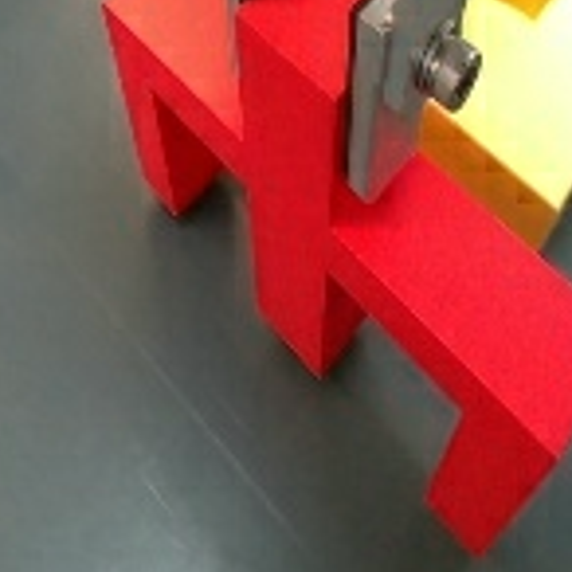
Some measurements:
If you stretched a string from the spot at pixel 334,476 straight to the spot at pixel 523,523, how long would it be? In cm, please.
Somewhere around 6 centimetres.

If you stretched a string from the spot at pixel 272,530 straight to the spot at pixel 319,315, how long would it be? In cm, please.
Somewhere around 6 centimetres.

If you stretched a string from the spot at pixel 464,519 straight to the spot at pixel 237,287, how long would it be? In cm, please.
Somewhere around 10 centimetres.

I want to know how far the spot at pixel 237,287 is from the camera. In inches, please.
9 inches from the camera.

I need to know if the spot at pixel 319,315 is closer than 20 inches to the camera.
Yes.

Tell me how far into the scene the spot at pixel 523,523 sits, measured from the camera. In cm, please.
20 centimetres or so.

